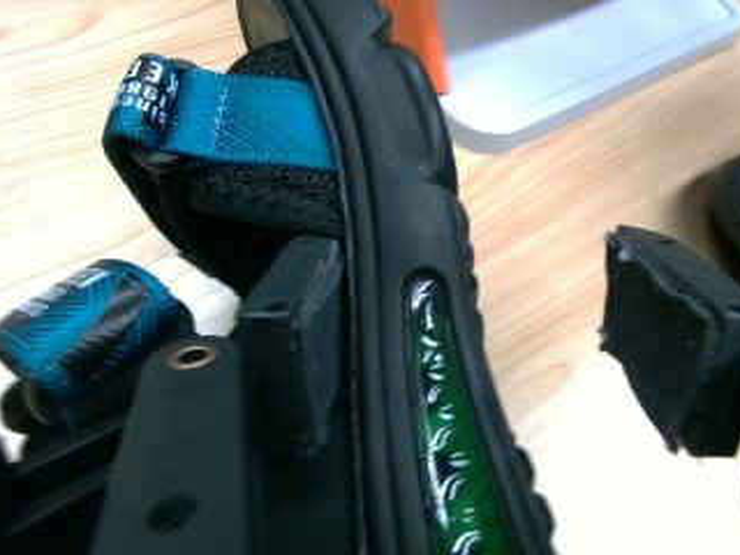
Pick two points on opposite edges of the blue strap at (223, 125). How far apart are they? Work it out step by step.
Physical span ~ 1.8 cm
Opposite edges: (217, 160), (233, 76)
Apparent span = sqrt((233 - 217)**2 + (160 - 76)**2) = 86 px
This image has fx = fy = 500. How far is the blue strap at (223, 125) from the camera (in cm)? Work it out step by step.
Distance = focal length * physical span / apparent span = 500 * 1.8 / 86 = 10.5 cm
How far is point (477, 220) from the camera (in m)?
0.20
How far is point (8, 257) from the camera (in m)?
0.15
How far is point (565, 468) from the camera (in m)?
0.16
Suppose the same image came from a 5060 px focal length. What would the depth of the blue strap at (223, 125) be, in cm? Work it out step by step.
Distance = focal length * physical span / apparent span = 5060 * 1.8 / 86 = 105.9 cm
